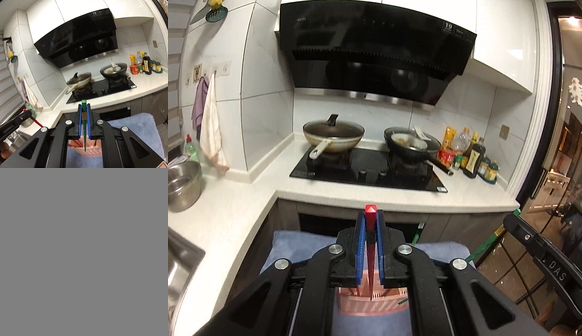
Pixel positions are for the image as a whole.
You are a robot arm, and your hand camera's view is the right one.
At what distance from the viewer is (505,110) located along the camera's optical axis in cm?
96.3

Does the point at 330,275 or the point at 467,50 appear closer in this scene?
the point at 330,275

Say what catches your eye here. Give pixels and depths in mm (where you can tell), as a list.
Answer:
- black stove [370,175]: 854 mm
- blue mat [370,335]
- red chopstick [370,258]
- pink basket [370,306]: 289 mm
- white counter [399,198]: 729 mm

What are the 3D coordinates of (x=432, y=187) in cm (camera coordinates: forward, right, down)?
(83.9, 28.4, 9.2)

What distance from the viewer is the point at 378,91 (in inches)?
38.21

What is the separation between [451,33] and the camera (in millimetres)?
550

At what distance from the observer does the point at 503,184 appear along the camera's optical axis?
96.0cm

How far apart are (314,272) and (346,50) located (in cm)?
83.8

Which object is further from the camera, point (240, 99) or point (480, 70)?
point (480, 70)

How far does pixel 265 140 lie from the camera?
735 mm

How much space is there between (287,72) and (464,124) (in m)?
1.236

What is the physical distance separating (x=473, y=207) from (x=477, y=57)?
2.368ft

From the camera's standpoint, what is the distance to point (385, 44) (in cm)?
63.3

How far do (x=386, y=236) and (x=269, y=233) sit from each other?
0.692m

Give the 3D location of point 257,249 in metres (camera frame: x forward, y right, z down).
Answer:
(0.469, -0.408, 0.287)

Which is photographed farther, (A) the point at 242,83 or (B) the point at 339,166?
(B) the point at 339,166

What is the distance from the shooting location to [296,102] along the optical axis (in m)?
1.027

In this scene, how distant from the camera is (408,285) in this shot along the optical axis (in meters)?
0.063
